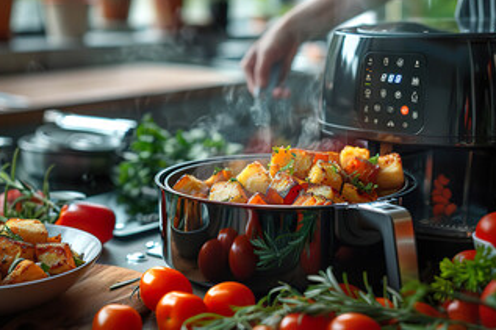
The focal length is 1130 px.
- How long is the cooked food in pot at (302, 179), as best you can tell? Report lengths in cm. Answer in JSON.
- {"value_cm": 21.2}
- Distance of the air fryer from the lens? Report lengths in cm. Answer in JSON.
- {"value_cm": 108.3}
